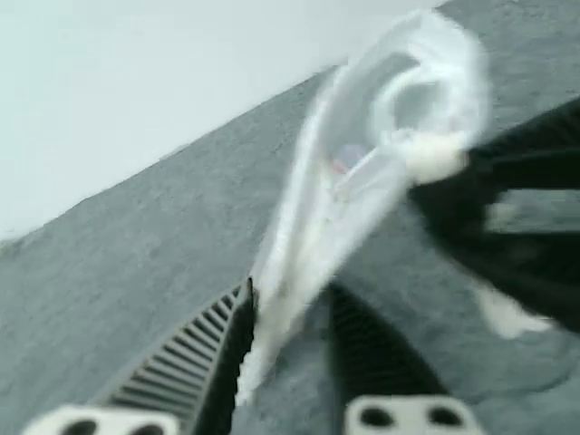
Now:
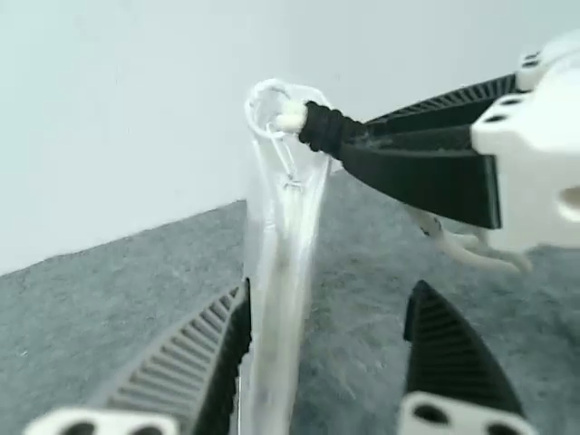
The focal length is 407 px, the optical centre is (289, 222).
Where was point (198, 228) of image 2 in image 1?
[220, 143]
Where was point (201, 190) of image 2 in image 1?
[216, 98]
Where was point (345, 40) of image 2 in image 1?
out of view
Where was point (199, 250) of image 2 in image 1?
[227, 168]
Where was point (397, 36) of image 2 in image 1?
out of view
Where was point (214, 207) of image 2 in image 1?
[233, 114]
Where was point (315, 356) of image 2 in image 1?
[368, 272]
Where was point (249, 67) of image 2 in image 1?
out of view
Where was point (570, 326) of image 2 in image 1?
out of view
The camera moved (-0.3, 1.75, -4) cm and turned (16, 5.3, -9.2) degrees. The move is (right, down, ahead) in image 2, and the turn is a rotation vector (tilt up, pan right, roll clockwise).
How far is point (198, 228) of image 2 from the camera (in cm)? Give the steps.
Match in image 1: (220, 143)
Lens distortion: small
With the camera's turn undone = (220, 143) rotated by (-16, -5.3, 9.2) degrees = (187, 244)
Parallax in y = 244 - 228 = 16 px
Pixels from centre = 244 - 222 = 22 px
Depth = (focal length * move down - pixels from centre * move ahead) / parallax = (407 * 1.75 - 22 * (-4)) / 16 = (712.25 - (-88)) / 16 = 800.25 / 16 = 50.0 cm
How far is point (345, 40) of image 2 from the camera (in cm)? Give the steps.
Match in image 1: out of view, so can't triangulate
Depth by eye ~ 50.7 cm
